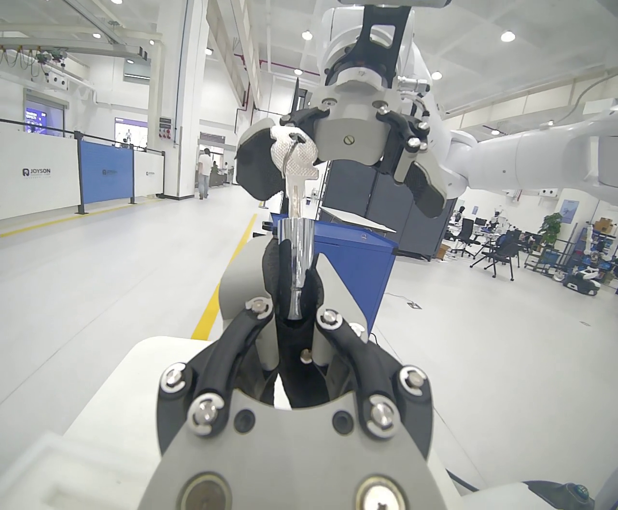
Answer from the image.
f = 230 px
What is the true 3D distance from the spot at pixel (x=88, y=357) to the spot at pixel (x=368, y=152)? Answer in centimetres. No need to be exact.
156
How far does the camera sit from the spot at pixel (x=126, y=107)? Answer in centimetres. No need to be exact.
514
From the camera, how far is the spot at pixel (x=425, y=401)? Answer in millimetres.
67
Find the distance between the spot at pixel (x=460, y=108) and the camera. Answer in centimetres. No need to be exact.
630
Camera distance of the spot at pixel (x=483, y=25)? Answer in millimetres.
3667
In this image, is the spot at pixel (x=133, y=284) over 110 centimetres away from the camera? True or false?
true
